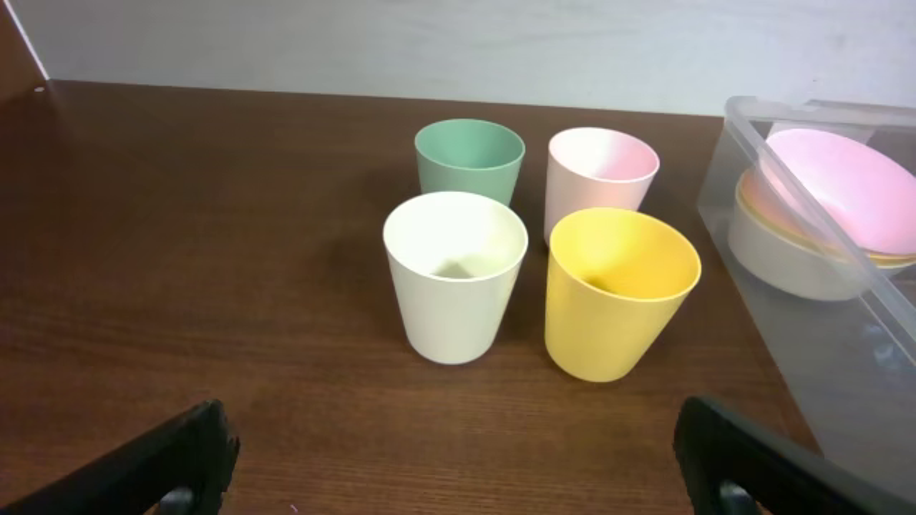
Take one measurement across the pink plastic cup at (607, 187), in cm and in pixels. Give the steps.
Actual span ≈ 6.9 cm
Opposite edges: (547, 184), (648, 189)
Apparent span = √((648 − 547)² + (189 − 184)²) = 101 px
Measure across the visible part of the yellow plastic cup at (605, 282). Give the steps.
Actual span ≈ 10.2 cm
Opposite edges: (551, 357), (653, 217)
Apparent span = √((653 − 551)² + (357 − 217)²) = 173 px
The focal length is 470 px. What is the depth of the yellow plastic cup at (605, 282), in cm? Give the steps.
Distance from the camera = focal length × actual span ÷ apparent span = 470 × 10.2 ÷ 173 = 27.7 cm
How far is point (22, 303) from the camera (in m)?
0.313
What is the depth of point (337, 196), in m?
0.424
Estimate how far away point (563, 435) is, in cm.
25.6
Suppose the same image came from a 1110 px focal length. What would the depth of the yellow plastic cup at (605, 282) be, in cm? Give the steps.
Distance from the camera = focal length × actual span ÷ apparent span = 1110 × 10.2 ÷ 173 = 65.4 cm
